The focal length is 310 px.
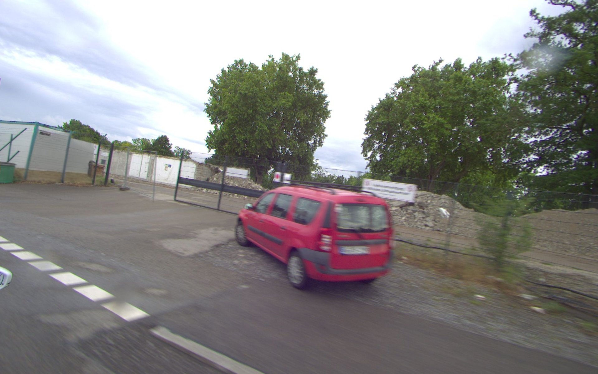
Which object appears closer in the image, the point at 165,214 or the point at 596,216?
the point at 165,214

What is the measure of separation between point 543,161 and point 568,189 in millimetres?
9534

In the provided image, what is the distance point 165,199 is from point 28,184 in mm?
6718

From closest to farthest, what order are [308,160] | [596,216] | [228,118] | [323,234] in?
[323,234] → [596,216] → [228,118] → [308,160]

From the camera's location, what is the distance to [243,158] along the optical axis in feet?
186

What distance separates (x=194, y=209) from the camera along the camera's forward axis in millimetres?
11666

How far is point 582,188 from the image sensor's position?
2499 centimetres

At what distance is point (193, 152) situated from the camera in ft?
42.0

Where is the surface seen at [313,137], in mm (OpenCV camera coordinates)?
(2508, -10599, 58549)

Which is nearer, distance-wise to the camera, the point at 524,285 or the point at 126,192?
the point at 524,285

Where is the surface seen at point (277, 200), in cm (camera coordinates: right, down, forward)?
(-47, 10, 624)

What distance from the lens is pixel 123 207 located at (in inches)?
425

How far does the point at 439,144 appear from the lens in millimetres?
34414

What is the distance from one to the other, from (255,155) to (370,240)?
49732 millimetres

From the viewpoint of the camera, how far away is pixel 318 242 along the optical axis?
4.62 metres

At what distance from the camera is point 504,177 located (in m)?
35.8

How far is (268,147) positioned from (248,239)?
46.7 metres

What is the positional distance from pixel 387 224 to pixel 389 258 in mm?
557

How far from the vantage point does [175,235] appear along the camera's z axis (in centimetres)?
785

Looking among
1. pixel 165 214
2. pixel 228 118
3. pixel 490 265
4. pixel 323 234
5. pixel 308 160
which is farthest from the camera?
pixel 308 160

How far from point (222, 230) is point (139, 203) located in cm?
493

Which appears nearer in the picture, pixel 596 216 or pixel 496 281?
pixel 496 281

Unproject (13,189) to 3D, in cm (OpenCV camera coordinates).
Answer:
(-1175, -21, 1260)
